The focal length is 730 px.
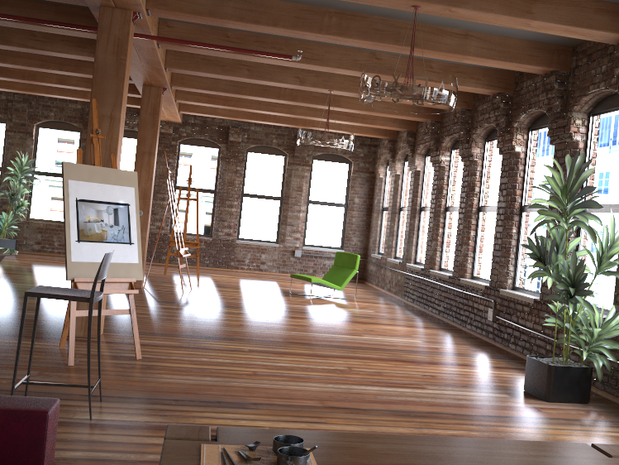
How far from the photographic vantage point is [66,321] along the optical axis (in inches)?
252

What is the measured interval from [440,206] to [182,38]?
207 inches

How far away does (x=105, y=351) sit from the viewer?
6.44 m

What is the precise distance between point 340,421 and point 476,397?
1576mm

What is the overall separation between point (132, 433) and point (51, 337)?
292cm

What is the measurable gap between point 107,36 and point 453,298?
20.0ft

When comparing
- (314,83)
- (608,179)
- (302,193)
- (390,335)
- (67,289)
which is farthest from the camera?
(302,193)

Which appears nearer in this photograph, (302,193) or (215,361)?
(215,361)

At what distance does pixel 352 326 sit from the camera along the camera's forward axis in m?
9.37

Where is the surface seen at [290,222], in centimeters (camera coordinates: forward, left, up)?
(1648, 42, 21)

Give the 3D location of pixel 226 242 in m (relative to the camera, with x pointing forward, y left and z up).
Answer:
(16.30, 1.81, -0.23)

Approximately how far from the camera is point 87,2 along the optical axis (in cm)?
686

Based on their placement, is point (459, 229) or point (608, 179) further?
point (459, 229)

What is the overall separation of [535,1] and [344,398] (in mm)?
3560

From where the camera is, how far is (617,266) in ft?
20.9

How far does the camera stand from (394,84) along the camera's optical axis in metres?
5.57

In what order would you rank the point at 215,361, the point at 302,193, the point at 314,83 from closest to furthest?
the point at 215,361
the point at 314,83
the point at 302,193

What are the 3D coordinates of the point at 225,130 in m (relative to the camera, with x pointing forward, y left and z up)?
(16.18, 1.84, 2.24)

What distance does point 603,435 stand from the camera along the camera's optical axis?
5.06 m

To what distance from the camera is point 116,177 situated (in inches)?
249

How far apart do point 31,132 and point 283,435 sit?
14.7m

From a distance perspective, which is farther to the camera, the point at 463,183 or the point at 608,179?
the point at 463,183

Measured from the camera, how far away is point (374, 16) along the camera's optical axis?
23.7 feet
